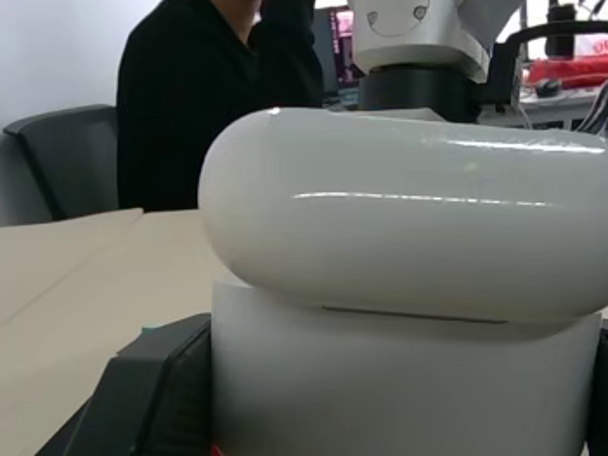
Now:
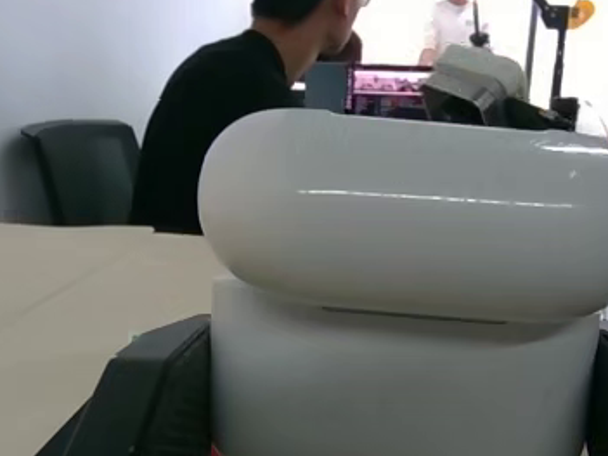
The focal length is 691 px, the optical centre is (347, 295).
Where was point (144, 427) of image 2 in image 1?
on the gripper
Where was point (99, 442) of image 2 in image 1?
on the gripper
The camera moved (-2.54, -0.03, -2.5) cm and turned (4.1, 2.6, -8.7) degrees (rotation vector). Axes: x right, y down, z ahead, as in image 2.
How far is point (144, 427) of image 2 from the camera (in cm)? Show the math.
Same point in image 1: it moves with the camera, so can't triangulate
Depth by eye ≈ 6.9 cm
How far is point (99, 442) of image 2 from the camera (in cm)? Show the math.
Same point in image 1: it moves with the camera, so can't triangulate
Depth by eye ≈ 6.7 cm
